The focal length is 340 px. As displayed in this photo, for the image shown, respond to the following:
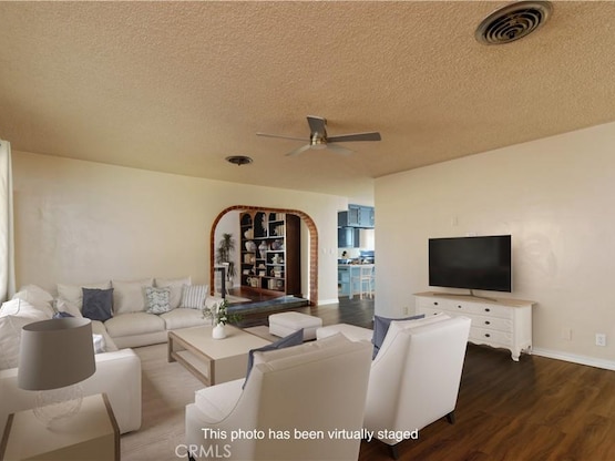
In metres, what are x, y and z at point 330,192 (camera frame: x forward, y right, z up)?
(7.64, 0.53, 0.86)

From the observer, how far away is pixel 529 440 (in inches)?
89.8

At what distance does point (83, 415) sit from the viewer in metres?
1.75

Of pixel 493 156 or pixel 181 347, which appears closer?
pixel 181 347

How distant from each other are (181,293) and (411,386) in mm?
4079

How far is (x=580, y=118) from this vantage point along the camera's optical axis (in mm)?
3436

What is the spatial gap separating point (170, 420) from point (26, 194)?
3951mm

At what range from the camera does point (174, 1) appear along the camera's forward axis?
177 cm

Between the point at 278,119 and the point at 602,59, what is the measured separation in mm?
2556

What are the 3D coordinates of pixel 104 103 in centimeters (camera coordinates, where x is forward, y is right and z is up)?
(301, -180, 113)

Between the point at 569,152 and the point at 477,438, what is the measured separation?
3367 millimetres

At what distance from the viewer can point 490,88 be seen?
2749 mm

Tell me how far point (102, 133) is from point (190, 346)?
2.55 metres

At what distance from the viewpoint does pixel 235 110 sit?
10.4 feet

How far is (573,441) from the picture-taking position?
227 centimetres

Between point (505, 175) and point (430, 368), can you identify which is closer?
point (430, 368)

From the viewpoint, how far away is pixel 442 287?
4.98 metres

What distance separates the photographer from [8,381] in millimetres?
2044

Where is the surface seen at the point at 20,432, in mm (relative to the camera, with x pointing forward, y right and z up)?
(1621, -1371, -966)

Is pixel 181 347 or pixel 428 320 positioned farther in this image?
pixel 181 347

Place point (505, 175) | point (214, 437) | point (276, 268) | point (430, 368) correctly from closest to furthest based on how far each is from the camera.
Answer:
1. point (214, 437)
2. point (430, 368)
3. point (505, 175)
4. point (276, 268)

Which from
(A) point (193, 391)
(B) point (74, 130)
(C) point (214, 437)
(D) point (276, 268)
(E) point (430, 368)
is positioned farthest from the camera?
(D) point (276, 268)

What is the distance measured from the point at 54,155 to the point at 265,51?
4.15m
